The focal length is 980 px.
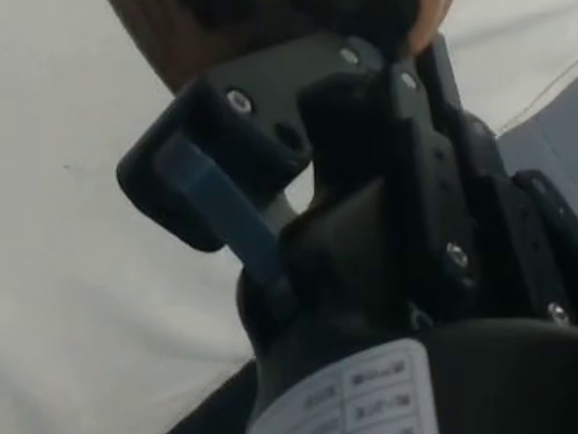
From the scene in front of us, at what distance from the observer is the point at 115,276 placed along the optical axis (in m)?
0.690

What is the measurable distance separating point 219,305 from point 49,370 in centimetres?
14.5

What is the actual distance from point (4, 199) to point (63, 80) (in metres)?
0.102

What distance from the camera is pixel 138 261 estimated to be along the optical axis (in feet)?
2.248

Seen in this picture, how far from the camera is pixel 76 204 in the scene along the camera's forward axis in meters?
0.588

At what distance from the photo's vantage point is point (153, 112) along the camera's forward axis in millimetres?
539

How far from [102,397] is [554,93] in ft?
1.543

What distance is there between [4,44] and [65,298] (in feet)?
0.916

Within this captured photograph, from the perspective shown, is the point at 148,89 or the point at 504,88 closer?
the point at 148,89

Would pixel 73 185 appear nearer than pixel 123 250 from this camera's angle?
Yes

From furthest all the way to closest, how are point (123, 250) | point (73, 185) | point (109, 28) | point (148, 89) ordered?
point (123, 250)
point (73, 185)
point (148, 89)
point (109, 28)

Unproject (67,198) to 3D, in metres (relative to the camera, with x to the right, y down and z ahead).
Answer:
(-0.131, -0.011, 0.577)

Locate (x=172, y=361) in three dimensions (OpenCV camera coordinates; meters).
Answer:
(-0.105, 0.130, 0.886)

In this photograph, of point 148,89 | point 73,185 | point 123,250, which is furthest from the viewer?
point 123,250

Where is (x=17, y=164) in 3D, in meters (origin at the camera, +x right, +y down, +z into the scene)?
(-0.147, -0.028, 0.527)

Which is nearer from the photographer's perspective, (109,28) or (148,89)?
(109,28)

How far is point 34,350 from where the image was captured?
739 mm

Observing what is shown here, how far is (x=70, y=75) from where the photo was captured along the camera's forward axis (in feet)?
1.583

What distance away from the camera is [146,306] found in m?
0.757

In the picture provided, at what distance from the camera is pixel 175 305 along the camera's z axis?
77.8 cm

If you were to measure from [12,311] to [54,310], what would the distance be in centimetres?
3.5

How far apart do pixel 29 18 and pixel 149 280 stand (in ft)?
1.030

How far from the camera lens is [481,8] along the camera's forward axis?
0.590 metres
